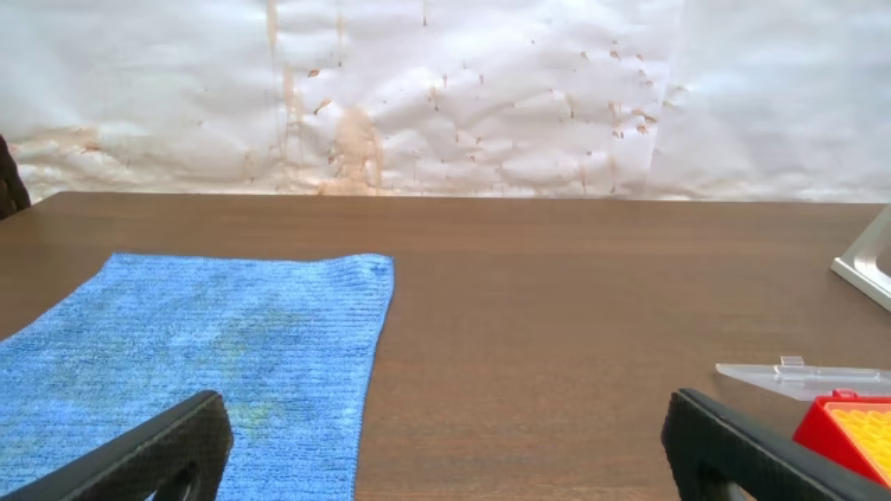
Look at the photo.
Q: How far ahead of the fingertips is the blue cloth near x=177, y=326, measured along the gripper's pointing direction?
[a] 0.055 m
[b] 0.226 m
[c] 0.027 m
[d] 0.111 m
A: b
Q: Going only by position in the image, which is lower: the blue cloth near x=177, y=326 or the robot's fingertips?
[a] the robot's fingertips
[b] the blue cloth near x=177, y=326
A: a
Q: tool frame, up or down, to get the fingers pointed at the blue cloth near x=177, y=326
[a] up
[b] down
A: b
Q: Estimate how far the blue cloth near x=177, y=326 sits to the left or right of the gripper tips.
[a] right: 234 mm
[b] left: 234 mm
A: b
